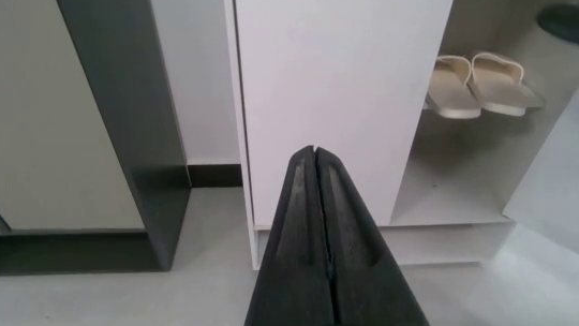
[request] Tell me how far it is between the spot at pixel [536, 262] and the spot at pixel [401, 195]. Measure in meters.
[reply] 0.341 meters
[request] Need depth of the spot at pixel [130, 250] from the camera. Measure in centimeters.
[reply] 68.4 centimeters
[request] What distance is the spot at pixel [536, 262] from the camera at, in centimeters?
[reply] 73.9 centimeters
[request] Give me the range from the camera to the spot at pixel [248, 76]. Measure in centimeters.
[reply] 43.4 centimeters
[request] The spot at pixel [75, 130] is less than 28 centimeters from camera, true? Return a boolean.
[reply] false
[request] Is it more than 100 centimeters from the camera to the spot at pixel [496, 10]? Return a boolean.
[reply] false
